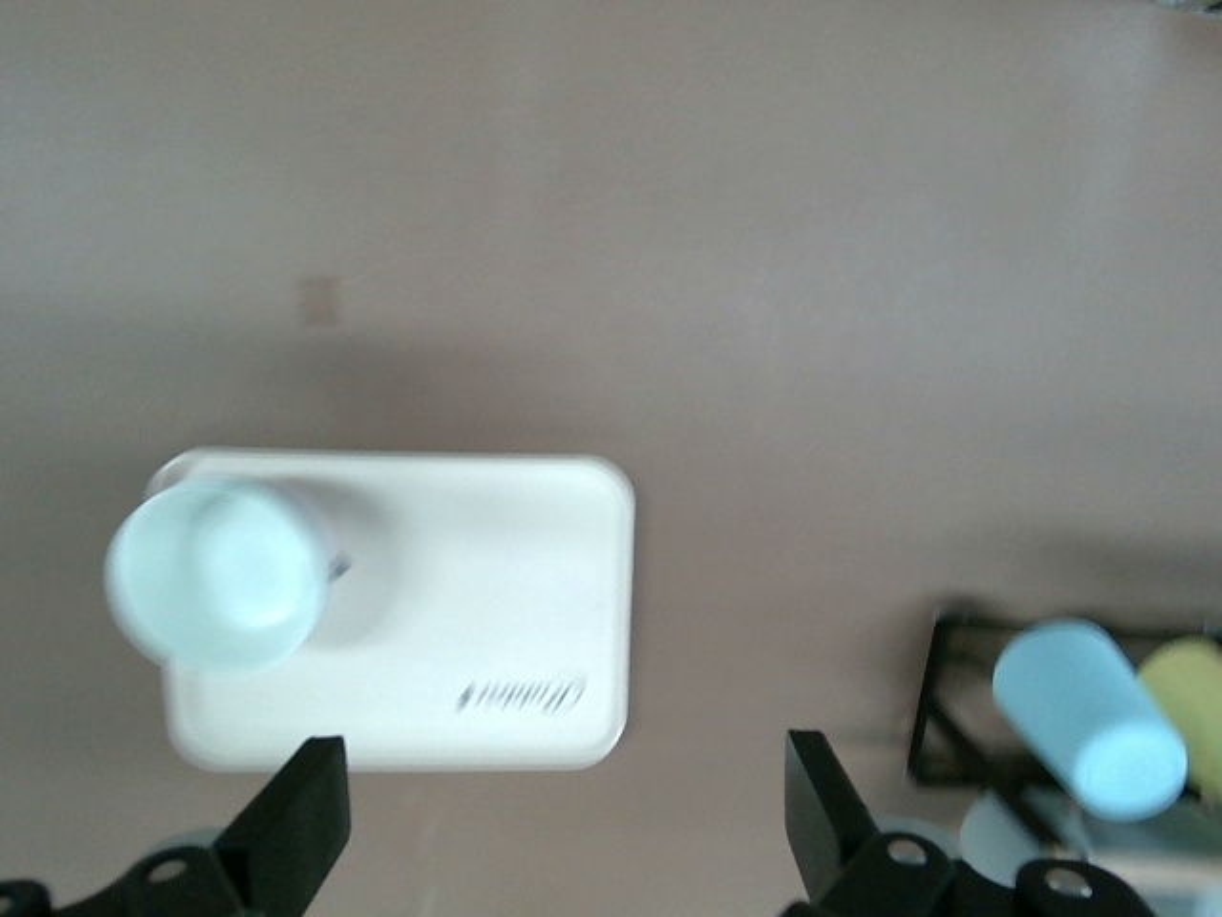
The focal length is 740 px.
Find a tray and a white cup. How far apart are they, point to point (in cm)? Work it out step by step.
Tray: pixel (497, 574), depth ≈ 50.0 cm
White cup: pixel (214, 574), depth ≈ 46.8 cm
Gap in the image plane ≈ 17.6 cm
Depth gap = 50.0 - 46.8 = 3.2 cm
Total distance = √(gap in the image plane² + depth gap²) = √(17.6² + 3.2²) = 17.9 cm
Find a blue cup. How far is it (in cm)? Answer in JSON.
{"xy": [1089, 717], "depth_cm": 39.0}
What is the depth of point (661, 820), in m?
0.549
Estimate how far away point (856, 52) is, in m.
0.447
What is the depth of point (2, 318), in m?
0.449
